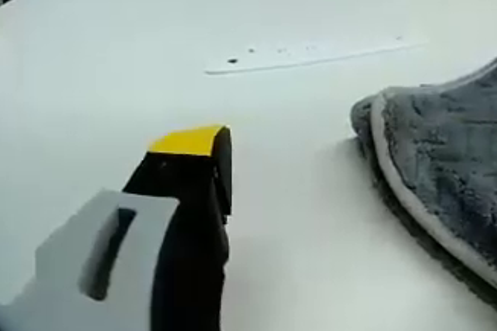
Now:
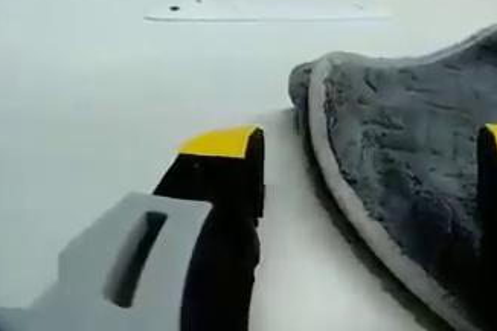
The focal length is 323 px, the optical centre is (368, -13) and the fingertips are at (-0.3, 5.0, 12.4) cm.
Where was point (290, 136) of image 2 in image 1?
[355, 159]
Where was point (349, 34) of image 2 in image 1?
[391, 65]
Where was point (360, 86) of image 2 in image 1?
[410, 112]
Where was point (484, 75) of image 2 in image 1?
out of view
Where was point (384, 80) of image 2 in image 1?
[429, 105]
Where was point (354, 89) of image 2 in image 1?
[405, 115]
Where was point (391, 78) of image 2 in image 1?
[434, 103]
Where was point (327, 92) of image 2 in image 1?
[385, 122]
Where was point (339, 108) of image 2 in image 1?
[395, 133]
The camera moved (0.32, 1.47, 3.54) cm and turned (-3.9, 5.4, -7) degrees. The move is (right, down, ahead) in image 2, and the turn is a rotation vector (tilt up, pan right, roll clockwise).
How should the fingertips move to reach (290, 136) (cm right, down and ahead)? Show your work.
In image 1: (355, 159)
Lens distortion: too large to triangulate
Estimated depth ≈ 15.8 cm
Right of the camera ≈ -4.2 cm
Down from the camera ≈ 8.0 cm
From the fingertips = (right, down, depth) - fingertips = (-4.2, 8.0, 15.8) - (-0.3, 5.0, 12.4) = (-3.9, 3.0, 3.4) cm
If I closed now, would that point be between the fingertips? no
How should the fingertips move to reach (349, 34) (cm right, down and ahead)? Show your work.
In image 1: (391, 65)
Lens distortion: small
Corrected for the turn = (391, 65) rotated by (3.9, -5.4, 7) degrees = (352, 42)
Parallax in y = 42 - 34 = 8 px, too small to triangulate
Estimated depth ≈ 32.5 cm
Right of the camera = (x - centre x) × depth / focal length = (349 - 368) × 32.5 / 323 = -1.9 cm
Down from the camera = (y - centre y) × depth / focal length = (34 - (-13)) × 32.5 / 323 = 4.7 cm
From the fingertips = (right, down, depth) - fingertips = (-1.9, 4.7, 32.5) - (-0.3, 5.0, 12.4) = (-1.6, -0.3, 20.1) cm
If I closed now, would that point be between the fingertips? no
